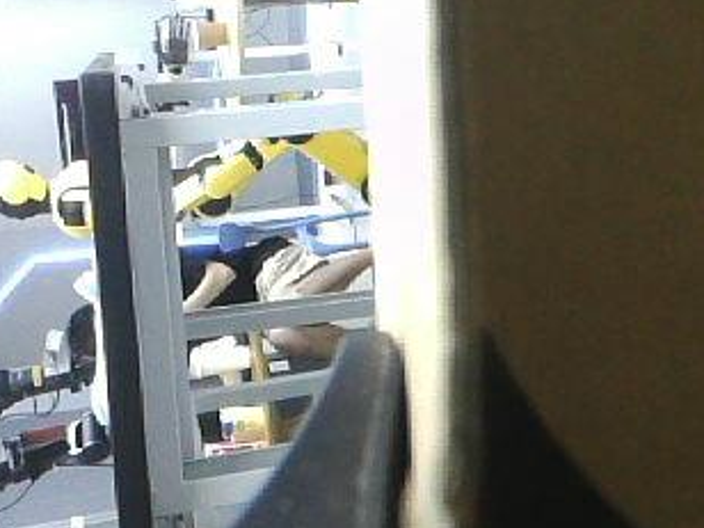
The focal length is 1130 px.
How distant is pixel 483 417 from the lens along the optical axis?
9.7cm

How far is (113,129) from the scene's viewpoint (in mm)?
1679

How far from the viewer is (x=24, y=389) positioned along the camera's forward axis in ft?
7.900

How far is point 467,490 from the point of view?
0.088 meters

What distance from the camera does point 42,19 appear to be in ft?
18.646

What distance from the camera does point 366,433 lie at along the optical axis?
0.096 metres

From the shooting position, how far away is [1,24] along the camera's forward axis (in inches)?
222.70
